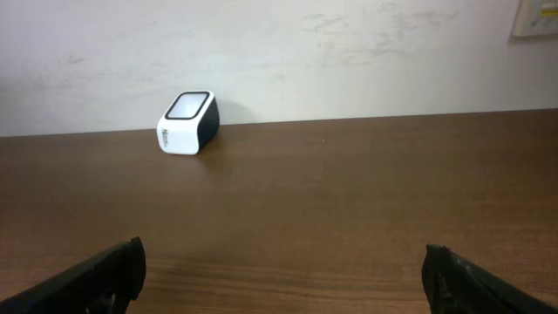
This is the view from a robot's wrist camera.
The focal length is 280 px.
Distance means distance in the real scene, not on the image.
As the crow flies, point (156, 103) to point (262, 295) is 53 cm.
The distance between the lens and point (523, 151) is 43 cm.
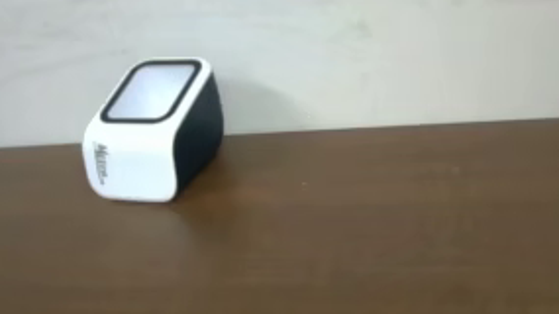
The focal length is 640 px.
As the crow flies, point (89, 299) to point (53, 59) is 32 cm.
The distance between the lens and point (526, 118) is 59 cm.
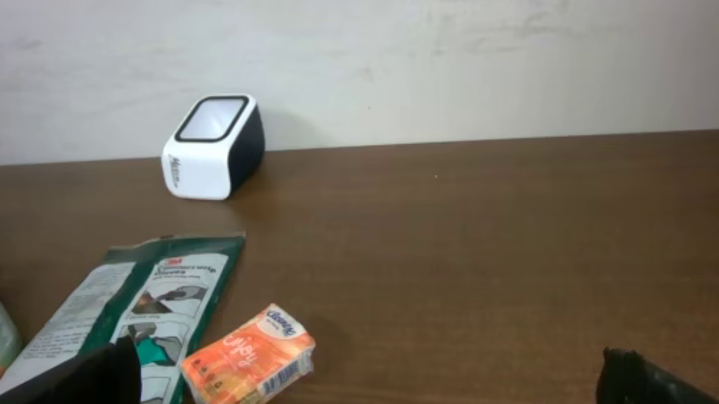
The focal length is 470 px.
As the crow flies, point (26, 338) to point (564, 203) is 49 cm.
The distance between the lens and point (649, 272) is 36 cm.
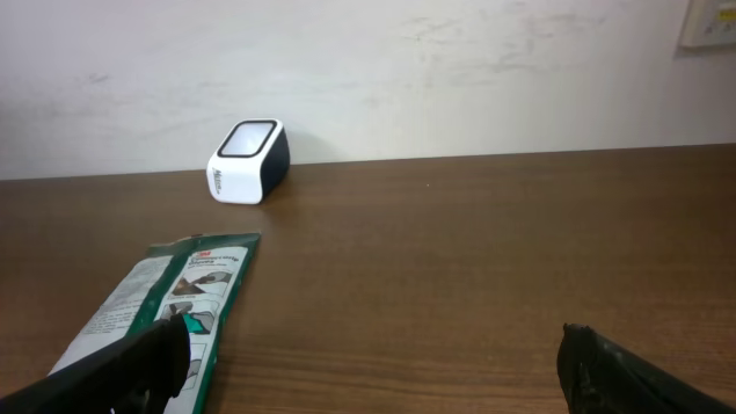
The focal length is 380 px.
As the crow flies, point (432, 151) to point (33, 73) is 69 cm.
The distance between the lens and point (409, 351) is 29 cm.
